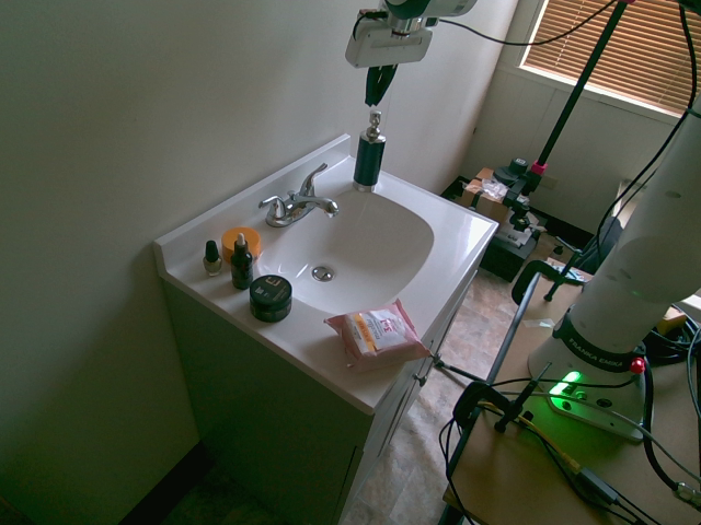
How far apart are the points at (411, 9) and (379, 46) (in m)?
0.169
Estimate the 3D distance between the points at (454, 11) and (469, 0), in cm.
2.9
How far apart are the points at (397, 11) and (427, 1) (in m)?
0.051
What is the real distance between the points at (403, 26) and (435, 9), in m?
0.123
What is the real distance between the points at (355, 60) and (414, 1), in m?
0.187
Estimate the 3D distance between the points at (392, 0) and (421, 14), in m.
0.051
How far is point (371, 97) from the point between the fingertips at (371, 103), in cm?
3.0
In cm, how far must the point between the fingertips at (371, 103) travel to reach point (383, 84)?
4.8
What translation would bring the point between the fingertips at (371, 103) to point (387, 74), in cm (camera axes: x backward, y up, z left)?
4.6, 4.3, -3.0
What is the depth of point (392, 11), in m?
0.692
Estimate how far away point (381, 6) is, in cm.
79.9
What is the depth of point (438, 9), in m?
0.696
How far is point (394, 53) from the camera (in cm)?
86.9
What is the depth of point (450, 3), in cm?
69.9
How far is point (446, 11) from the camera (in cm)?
71.3
